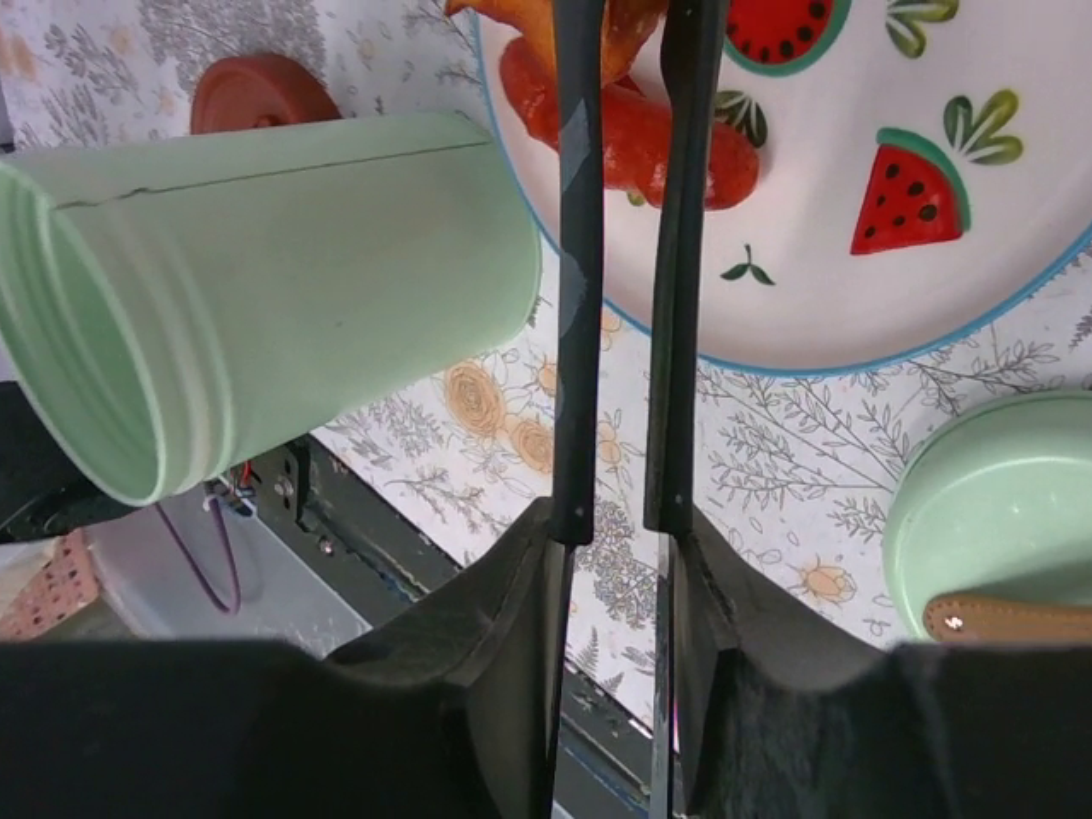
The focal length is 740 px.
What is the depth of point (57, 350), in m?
0.253
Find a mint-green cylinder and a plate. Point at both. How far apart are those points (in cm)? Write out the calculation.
Mint-green cylinder: at (232, 280), depth ~ 19.9 cm
Plate: at (987, 111), depth ~ 18.7 cm
Gap in the image plane ~ 20.3 cm
Depth gap = 19.9 - 18.7 = 1.2 cm
Total distance = sqrt(gap in the image plane**2 + depth gap**2) = sqrt(20.3**2 + 1.2**2) = 20.3 cm
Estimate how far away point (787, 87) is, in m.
0.212
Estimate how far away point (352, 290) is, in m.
0.231
